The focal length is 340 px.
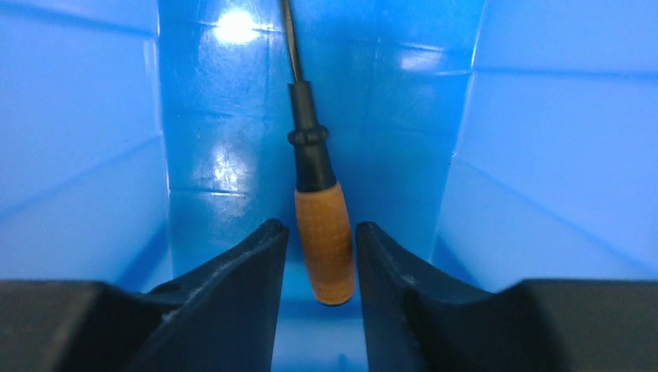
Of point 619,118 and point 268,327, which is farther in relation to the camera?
point 268,327

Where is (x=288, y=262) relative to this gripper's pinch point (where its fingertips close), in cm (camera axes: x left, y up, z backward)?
(1.5, -1.9, -1.2)

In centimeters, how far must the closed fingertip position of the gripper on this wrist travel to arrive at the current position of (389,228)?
3.5

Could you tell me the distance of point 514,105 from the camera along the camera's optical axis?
0.385 feet

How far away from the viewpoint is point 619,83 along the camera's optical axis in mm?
83

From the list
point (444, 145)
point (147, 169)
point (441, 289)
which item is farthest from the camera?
point (444, 145)

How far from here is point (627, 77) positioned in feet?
0.27

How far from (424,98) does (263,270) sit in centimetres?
9.7

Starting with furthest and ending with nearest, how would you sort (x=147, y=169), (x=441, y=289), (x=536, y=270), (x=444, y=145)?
1. (x=444, y=145)
2. (x=147, y=169)
3. (x=536, y=270)
4. (x=441, y=289)

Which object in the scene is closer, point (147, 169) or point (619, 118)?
point (619, 118)

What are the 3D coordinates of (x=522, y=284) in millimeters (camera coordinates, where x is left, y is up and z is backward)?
(-20, -10, -34)

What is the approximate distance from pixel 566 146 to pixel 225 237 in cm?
13.4

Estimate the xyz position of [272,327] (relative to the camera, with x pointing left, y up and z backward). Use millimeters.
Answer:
(18, -48, -114)

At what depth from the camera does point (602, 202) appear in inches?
3.36

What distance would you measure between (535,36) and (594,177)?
0.05 m

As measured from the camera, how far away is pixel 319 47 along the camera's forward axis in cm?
13.1

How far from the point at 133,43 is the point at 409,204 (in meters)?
0.13

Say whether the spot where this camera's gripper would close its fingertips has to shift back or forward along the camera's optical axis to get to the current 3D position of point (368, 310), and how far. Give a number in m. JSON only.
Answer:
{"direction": "back", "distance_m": 0.041}

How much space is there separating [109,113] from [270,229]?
0.06 meters

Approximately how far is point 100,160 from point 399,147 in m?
0.11

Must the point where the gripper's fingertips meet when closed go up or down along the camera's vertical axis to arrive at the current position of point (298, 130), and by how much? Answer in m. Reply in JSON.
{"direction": "up", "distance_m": 0.039}

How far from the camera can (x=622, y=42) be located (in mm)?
83

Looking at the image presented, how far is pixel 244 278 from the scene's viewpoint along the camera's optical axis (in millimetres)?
82

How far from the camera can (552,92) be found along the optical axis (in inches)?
4.02

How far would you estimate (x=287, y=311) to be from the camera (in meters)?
0.17

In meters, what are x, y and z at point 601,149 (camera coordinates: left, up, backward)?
(-0.071, 0.009, -0.086)

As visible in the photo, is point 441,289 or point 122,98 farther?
point 122,98
